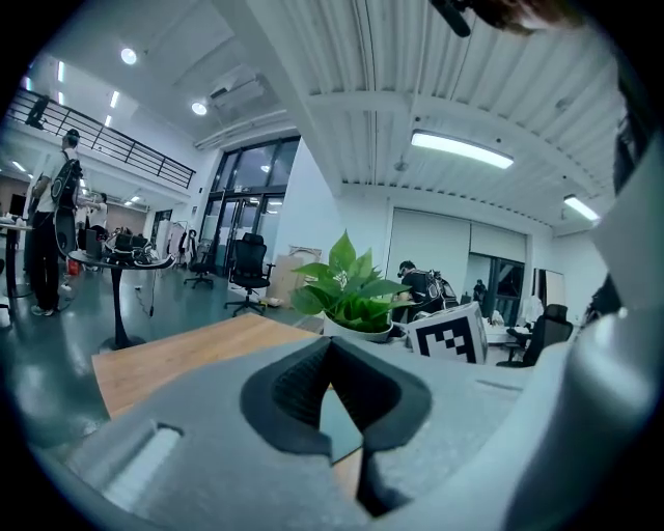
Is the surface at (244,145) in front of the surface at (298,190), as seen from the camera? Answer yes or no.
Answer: no
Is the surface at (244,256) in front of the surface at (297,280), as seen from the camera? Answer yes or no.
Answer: yes
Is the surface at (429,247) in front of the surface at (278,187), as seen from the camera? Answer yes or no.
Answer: yes
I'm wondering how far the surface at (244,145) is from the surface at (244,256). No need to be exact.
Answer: approximately 4.5 m
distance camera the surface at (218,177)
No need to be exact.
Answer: approximately 4.3 m
